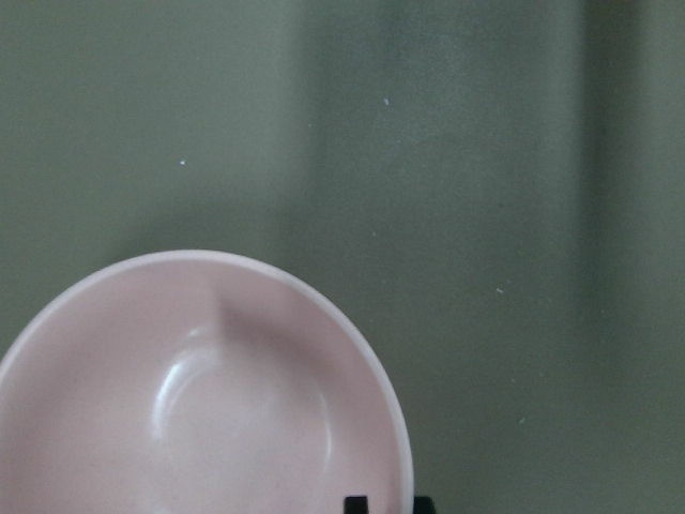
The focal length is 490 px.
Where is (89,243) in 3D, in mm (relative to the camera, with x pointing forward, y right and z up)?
(214, -110, 5)

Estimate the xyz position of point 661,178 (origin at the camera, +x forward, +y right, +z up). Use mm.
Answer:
(198, 127, 31)

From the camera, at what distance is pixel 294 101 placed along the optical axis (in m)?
0.21

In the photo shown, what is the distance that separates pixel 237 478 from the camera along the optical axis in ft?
0.63

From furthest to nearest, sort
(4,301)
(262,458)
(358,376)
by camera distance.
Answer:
(4,301) > (262,458) > (358,376)

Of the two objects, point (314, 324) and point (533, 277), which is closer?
point (314, 324)

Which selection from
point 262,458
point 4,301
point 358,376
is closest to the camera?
point 358,376

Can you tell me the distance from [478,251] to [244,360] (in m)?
0.10

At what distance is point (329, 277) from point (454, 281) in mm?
51

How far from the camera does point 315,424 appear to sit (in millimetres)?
193

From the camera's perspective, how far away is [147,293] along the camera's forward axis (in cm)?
17.3

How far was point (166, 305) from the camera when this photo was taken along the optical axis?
179 mm

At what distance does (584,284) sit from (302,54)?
0.15m

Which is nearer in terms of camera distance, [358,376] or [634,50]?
[358,376]

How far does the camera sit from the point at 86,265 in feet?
0.70

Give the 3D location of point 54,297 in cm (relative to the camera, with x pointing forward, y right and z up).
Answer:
(21.3, -12.5, -1.8)

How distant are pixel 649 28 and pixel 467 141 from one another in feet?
0.29

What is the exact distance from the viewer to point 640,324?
19.2 centimetres

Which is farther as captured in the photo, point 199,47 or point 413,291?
point 199,47

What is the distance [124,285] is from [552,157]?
0.17 meters

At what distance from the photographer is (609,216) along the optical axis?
198mm

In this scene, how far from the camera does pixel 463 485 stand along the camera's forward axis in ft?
0.62

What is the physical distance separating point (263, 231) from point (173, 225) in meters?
0.04
